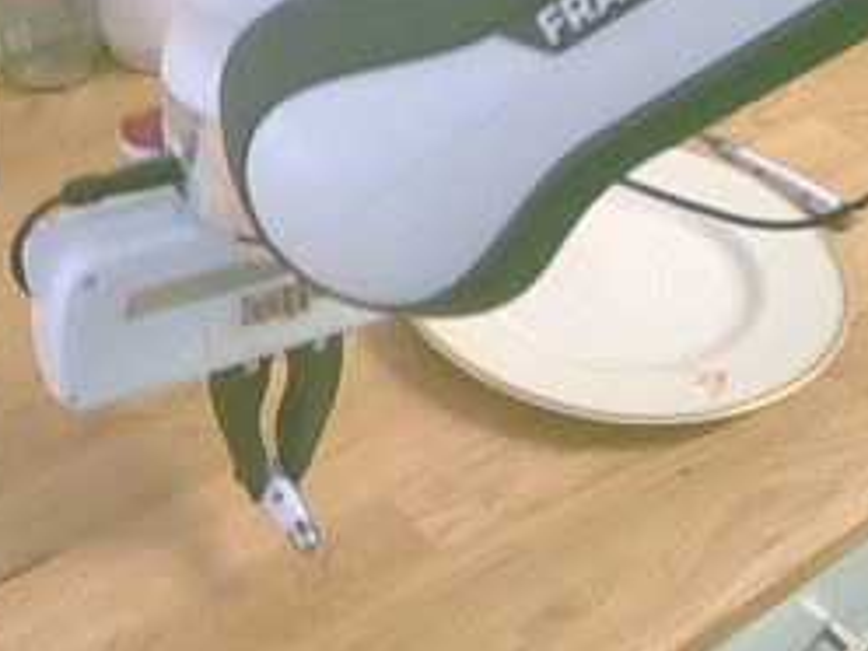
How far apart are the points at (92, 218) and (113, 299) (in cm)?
3.1
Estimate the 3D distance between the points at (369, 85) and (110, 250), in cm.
18.7
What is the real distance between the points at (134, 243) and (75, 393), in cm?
6.9
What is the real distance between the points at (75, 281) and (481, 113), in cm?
21.4
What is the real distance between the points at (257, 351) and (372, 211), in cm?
23.0
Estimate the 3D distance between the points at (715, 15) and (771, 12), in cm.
1.1
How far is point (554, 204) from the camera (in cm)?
32.2
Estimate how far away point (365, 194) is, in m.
0.33
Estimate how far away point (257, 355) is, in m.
0.55
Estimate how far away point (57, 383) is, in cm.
50.9
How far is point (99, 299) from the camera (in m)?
0.49
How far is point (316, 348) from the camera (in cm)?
56.6
